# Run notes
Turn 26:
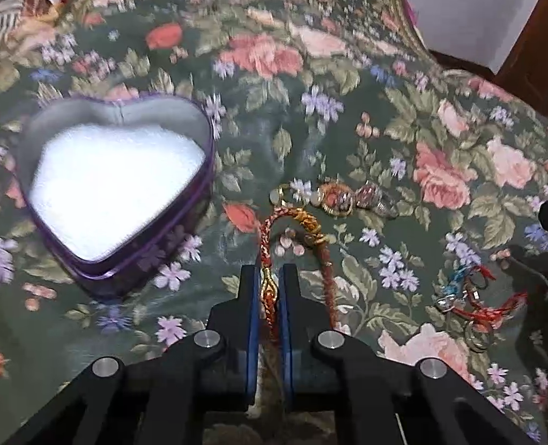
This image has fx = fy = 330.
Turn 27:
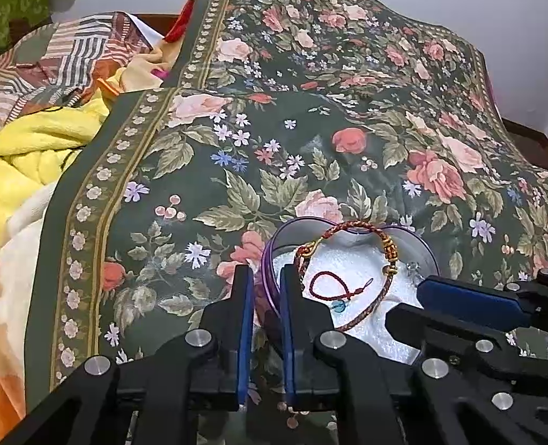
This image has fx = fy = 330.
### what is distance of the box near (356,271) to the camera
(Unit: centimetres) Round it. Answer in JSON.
{"answer_cm": 17}

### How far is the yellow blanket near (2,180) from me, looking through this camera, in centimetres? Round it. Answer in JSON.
{"answer_cm": 23}

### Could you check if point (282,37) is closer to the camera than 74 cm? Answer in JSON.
{"answer": true}

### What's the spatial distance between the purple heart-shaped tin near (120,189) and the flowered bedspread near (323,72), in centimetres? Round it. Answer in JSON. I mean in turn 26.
{"answer_cm": 16}

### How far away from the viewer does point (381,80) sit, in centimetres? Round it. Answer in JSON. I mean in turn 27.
{"answer_cm": 44}

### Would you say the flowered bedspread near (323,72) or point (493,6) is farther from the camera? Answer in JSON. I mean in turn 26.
{"answer": "point (493,6)"}

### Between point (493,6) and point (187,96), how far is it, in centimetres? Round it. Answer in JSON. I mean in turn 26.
{"answer_cm": 221}

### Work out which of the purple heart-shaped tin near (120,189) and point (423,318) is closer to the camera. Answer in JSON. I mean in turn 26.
{"answer": "purple heart-shaped tin near (120,189)"}

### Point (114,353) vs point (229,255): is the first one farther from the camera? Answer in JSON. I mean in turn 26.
{"answer": false}

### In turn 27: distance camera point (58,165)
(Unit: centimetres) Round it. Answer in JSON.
{"answer_cm": 28}

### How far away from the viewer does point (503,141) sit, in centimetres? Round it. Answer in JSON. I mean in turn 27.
{"answer_cm": 58}

